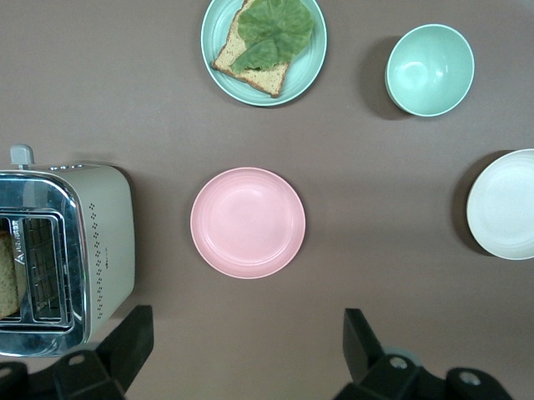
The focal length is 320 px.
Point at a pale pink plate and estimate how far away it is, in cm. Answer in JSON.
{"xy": [248, 223], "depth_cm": 57.6}
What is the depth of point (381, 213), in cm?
58.0
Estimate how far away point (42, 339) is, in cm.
43.1
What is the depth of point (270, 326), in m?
0.616
